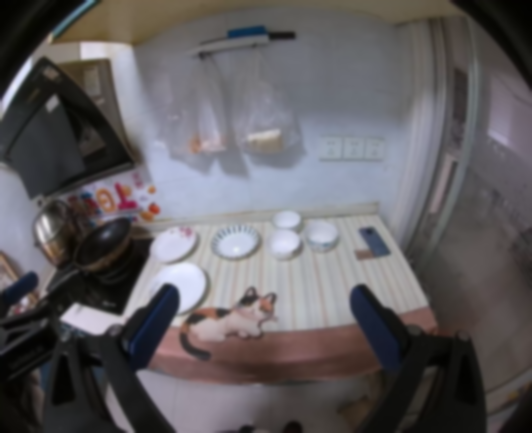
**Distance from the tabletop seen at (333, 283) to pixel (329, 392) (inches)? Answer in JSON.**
{"value_in": 32.6}

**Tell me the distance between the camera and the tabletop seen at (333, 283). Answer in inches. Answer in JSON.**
{"value_in": 23.1}

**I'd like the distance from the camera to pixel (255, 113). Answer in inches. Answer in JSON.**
{"value_in": 21.0}

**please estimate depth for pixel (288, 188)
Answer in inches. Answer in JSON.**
{"value_in": 30.7}

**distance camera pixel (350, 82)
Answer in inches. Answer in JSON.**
{"value_in": 20.2}

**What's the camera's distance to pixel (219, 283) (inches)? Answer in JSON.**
{"value_in": 24.8}

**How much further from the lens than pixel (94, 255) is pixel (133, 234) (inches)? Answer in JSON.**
{"value_in": 8.8}

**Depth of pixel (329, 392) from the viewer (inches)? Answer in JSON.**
{"value_in": 33.4}

